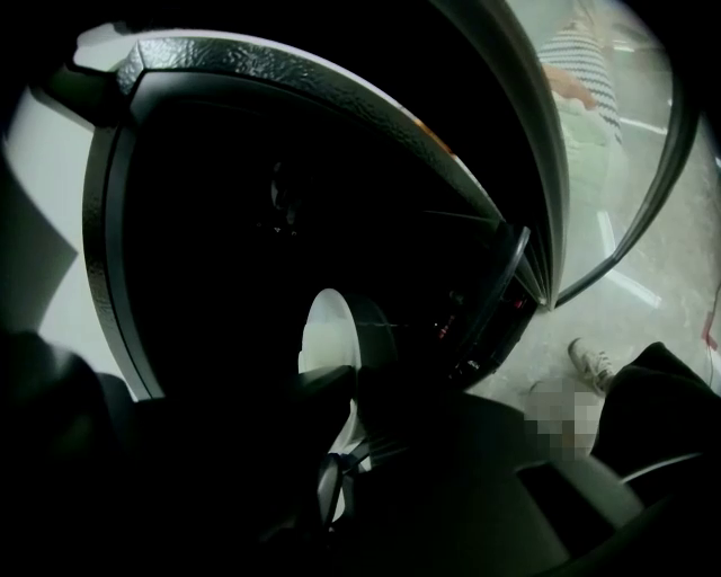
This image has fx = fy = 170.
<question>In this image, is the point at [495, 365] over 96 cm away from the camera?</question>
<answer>no</answer>
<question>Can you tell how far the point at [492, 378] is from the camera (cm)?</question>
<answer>approx. 68 cm</answer>
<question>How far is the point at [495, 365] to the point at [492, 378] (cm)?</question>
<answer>approx. 14 cm</answer>
